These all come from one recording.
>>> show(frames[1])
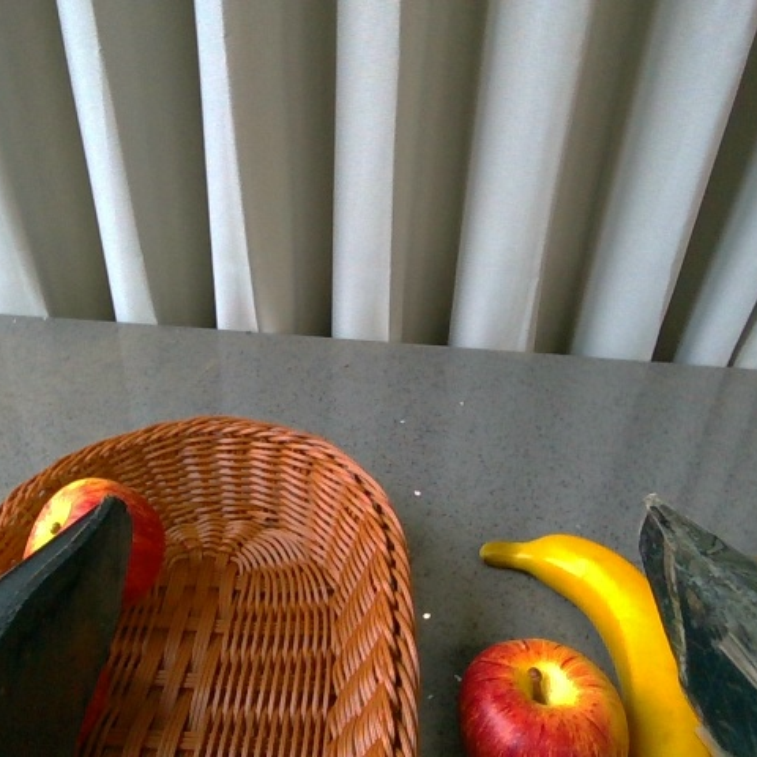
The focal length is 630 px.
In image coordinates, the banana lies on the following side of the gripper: right.
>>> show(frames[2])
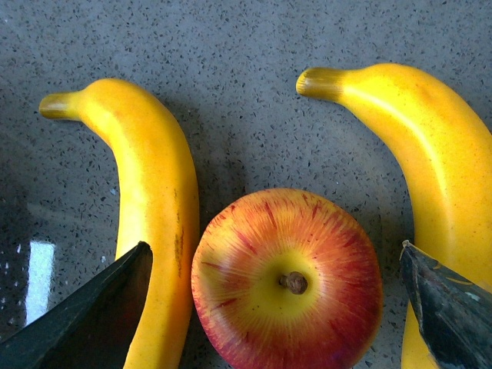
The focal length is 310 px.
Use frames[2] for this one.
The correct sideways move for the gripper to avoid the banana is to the right.
